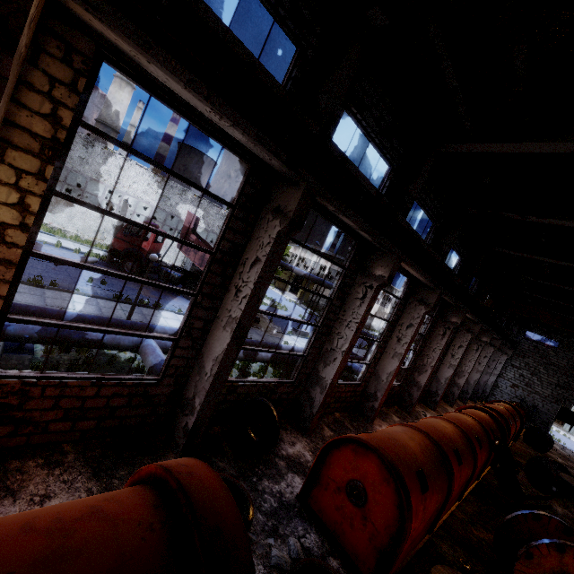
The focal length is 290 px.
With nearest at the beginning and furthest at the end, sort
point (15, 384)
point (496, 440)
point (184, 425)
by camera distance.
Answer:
point (15, 384) → point (184, 425) → point (496, 440)

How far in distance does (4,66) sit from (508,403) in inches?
1097

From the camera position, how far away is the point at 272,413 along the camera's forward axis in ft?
26.8

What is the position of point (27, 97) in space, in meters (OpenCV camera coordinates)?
(-3.32, -2.43, 3.67)

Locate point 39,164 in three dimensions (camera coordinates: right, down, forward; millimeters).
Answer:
(-3411, -1684, 3947)

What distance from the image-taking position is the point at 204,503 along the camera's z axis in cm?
285

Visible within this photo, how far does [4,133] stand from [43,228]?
79.4ft

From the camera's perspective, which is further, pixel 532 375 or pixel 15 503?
pixel 532 375

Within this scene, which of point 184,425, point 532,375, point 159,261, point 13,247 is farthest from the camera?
point 532,375

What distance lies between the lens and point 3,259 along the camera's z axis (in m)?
4.04

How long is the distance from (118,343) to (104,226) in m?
20.7

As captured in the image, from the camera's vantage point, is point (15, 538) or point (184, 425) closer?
point (15, 538)

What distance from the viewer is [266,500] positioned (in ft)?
21.1

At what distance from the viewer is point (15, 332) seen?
696cm

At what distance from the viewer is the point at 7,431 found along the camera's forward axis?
4789 millimetres

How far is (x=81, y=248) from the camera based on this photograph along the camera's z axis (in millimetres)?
21562

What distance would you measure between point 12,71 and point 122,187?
2525 centimetres

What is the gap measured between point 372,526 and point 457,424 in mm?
6182

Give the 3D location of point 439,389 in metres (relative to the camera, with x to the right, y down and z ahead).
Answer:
(10.06, 6.80, 19.00)

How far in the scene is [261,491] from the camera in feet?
21.8

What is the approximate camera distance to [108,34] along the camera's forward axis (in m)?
3.45

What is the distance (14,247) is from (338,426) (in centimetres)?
1090

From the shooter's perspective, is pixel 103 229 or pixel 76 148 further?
pixel 103 229
